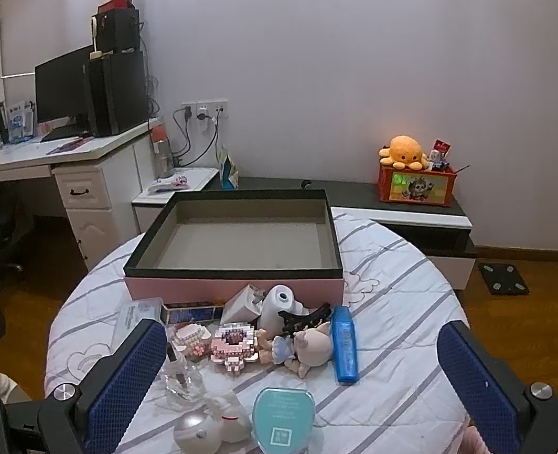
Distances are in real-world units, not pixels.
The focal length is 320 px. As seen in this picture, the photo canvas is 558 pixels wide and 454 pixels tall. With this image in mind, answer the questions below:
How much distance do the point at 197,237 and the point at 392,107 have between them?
1.171m

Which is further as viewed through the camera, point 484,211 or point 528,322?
point 484,211

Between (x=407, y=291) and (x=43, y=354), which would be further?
(x=43, y=354)

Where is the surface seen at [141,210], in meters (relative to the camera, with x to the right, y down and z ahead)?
(-0.619, -0.076, 1.366)

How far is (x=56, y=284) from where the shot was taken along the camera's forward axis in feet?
4.919

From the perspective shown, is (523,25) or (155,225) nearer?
(155,225)

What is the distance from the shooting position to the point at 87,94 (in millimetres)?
1170

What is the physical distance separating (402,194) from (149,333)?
1.349m

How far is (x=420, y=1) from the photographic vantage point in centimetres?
106.7

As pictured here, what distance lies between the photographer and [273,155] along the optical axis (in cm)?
154.4

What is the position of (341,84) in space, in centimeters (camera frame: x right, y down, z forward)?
(27.1, -63.9, 133.4)

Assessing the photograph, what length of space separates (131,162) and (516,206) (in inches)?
77.37

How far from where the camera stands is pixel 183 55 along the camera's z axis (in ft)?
4.495

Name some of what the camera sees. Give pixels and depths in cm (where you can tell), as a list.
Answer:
- pearl-white ball (196,434): 21.3 cm
- low cabinet (411,213): 123.9 cm
- teal heart-shaped case (283,421): 23.7 cm
- blue case (344,345): 32.5 cm
- pig doll (307,347): 30.5 cm
- glass bottle (181,376)

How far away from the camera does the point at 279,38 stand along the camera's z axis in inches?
50.11

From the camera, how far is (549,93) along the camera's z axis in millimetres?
1092

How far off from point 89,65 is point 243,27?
0.710m

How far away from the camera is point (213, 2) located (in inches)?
48.05
